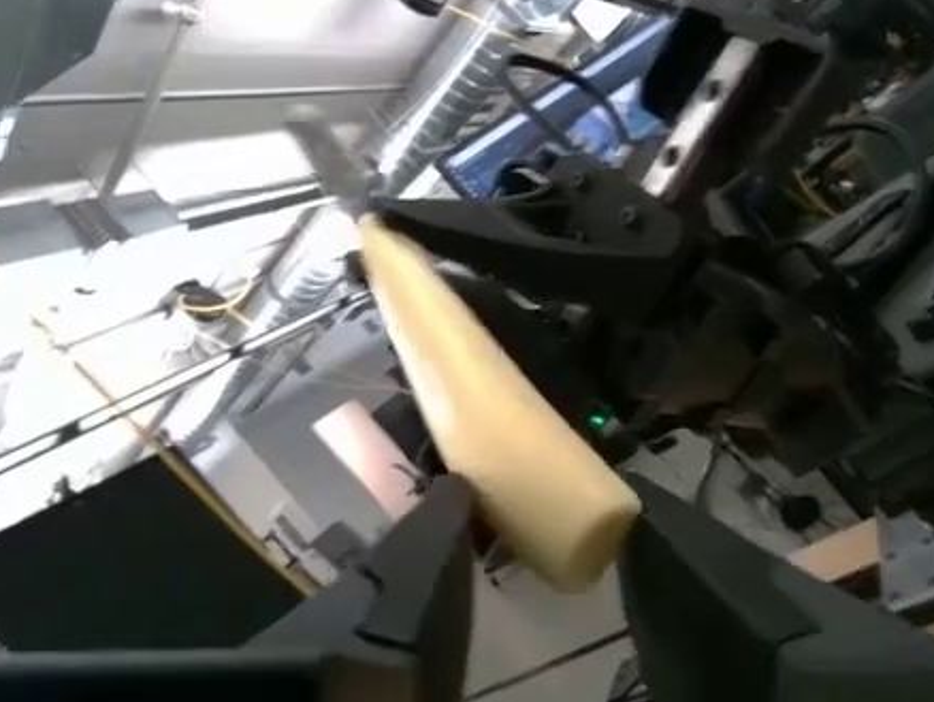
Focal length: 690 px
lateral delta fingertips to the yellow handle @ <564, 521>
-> 2 mm to the right
